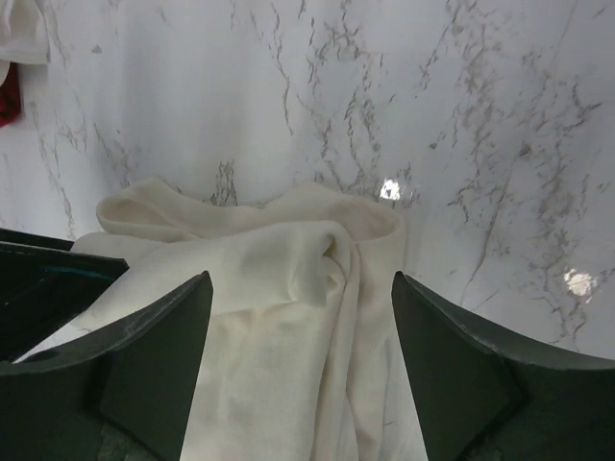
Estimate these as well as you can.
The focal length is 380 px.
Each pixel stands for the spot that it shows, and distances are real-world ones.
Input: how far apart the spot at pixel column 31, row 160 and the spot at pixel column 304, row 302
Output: I get 0.341 meters.
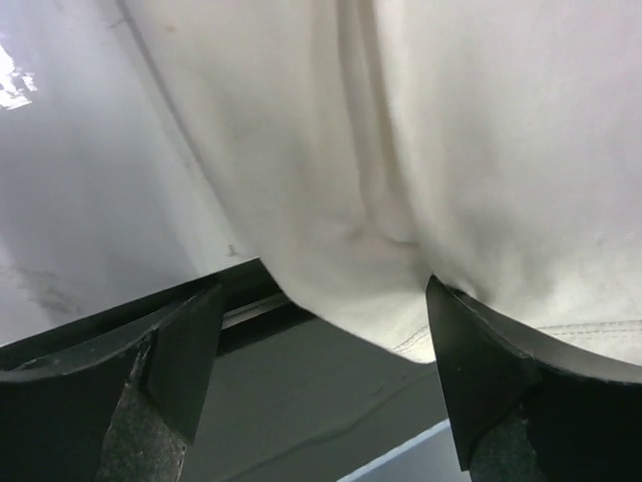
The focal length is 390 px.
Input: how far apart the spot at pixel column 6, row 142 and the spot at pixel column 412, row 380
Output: I get 0.184 meters.
